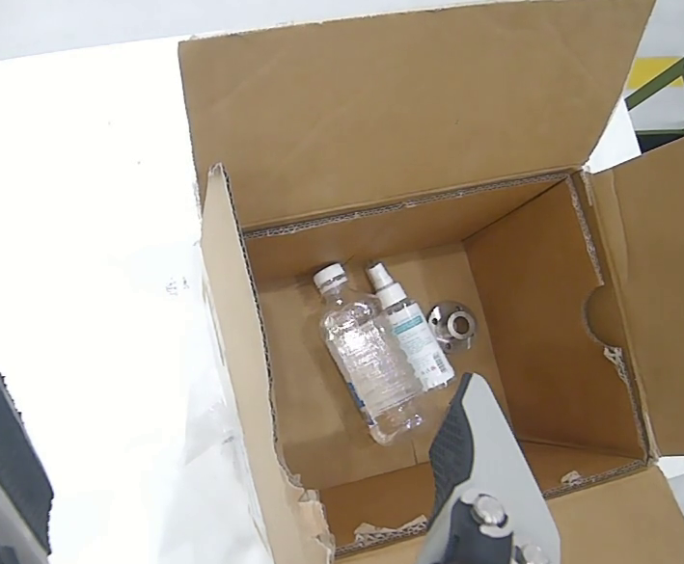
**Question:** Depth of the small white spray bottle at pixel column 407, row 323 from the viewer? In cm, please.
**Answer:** 48.0

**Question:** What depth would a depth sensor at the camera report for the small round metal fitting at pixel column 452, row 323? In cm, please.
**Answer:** 52.7

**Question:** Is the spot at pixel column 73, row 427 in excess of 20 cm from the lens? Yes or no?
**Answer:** yes

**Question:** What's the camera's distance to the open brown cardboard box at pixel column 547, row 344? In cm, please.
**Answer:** 46.9

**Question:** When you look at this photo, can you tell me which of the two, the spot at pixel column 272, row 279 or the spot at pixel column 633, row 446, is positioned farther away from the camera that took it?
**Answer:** spot at pixel column 272, row 279

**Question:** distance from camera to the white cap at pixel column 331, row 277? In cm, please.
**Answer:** 46.5

